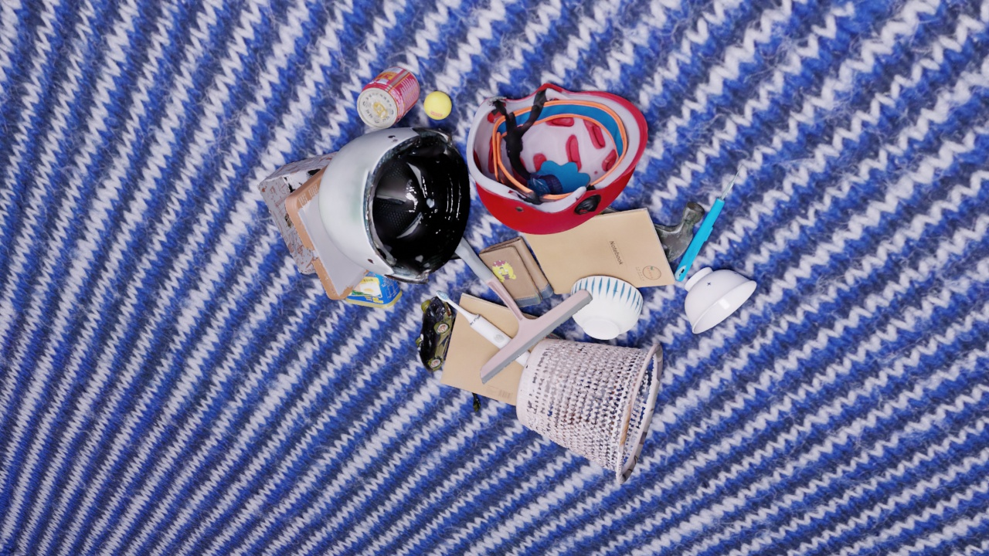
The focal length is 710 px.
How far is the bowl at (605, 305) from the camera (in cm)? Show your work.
Edge pixels: (573, 315), (639, 315)
Actual size across the view: about 10.7 cm
Size in pixels = 639 - 573 = 66 px
Depth = focal length * actual size / size in pixels = 710 * 10.7 / 66 = 115.1 cm
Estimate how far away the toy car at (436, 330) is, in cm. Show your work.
Edge pixels: (439, 298), (430, 372)
Actual size across the view: about 13.4 cm
Size in pixels = sqrt((439 - 430)^2 + (372 - 298)^2) = 75 px
Depth = focal length * actual size / size in pixels = 710 * 13.4 / 75 = 126.9 cm
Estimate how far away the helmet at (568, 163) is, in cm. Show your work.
Edge pixels: (466, 146), (646, 146)
Actual size across the view: about 24.7 cm
Size in pixels = 646 - 466 = 180 px
Depth = focal length * actual size / size in pixels = 710 * 24.7 / 180 = 97.4 cm
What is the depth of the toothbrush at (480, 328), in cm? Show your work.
Edge pixels: (437, 291), (527, 360)
Actual size across the view: about 19.4 cm
Size in pixels = sqrt((527 - 437)^2 + (360 - 291)^2) = 113 px
Depth = focal length * actual size / size in pixels = 710 * 19.4 / 113 = 121.9 cm
